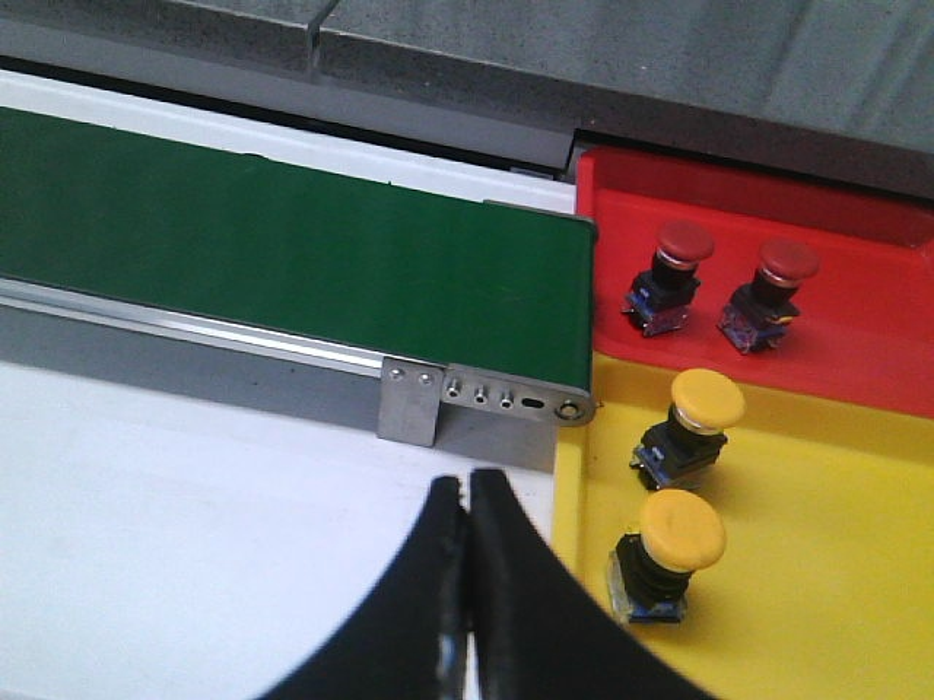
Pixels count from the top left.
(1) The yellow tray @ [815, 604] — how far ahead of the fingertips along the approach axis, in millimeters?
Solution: Looks like 206 millimeters.
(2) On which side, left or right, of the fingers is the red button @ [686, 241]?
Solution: That's right.
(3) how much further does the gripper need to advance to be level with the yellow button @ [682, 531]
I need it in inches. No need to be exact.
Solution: The yellow button @ [682, 531] is 6 inches ahead.
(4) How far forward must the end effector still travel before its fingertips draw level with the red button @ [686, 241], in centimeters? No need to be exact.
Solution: Approx. 35 centimeters.
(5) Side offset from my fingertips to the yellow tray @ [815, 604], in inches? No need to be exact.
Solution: 7 inches right to line up with the yellow tray @ [815, 604].
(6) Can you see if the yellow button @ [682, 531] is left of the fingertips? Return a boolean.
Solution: false
